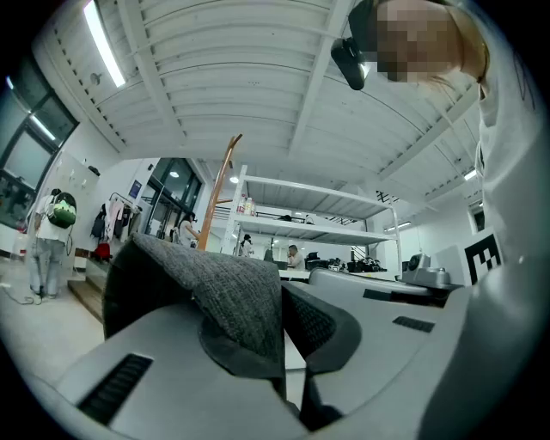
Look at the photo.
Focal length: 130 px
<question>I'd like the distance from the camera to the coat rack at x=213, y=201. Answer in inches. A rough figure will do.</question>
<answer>20 in</answer>
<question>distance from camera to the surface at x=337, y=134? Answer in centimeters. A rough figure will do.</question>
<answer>162 cm</answer>
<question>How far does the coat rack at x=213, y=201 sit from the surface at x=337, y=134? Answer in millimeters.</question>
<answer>2011 mm</answer>
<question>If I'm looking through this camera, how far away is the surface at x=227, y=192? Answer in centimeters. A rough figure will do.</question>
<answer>746 cm</answer>
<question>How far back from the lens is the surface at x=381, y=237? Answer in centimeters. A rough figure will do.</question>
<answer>123 cm</answer>
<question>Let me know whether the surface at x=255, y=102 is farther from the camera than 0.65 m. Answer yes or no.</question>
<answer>Yes</answer>
